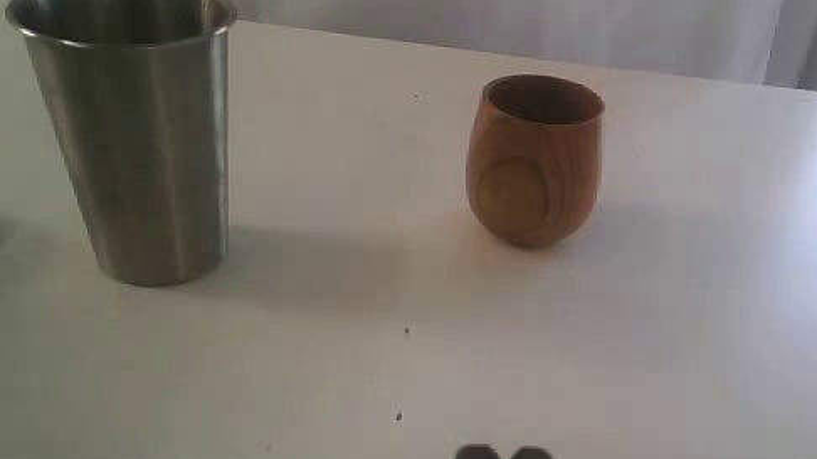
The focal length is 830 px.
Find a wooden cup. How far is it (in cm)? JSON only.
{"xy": [535, 160], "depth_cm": 41.6}
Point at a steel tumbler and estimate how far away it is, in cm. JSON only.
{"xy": [130, 130], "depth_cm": 33.6}
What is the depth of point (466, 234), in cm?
47.4
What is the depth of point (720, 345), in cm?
41.3
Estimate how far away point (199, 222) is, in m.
0.39
